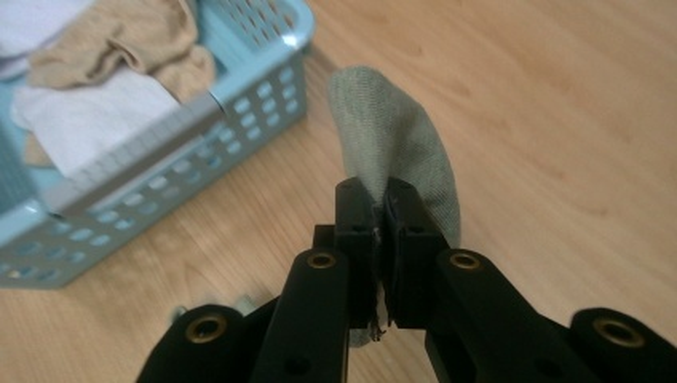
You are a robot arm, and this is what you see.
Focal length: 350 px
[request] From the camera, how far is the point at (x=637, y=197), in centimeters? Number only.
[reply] 22.4
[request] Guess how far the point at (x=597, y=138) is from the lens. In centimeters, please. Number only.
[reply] 24.0
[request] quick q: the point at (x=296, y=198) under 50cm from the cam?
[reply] yes
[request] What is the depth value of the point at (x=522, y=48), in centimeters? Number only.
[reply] 26.9
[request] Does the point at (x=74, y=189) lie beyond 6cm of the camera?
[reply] yes
